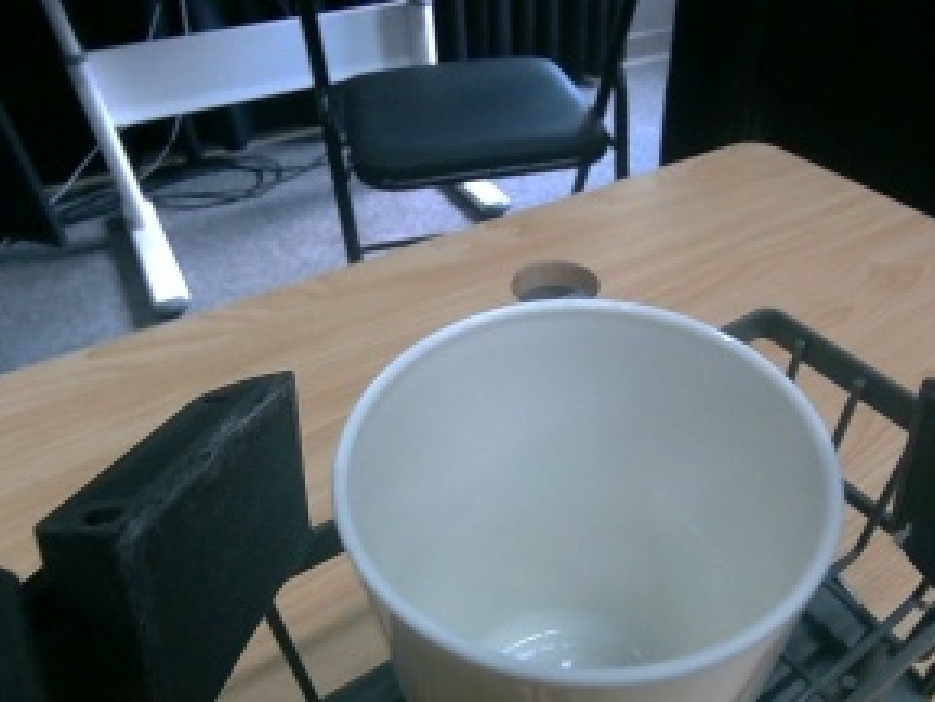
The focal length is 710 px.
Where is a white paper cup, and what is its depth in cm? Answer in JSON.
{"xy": [585, 537], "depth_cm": 15.0}
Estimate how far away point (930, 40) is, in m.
1.052
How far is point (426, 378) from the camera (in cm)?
12.1
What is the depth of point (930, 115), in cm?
107.8
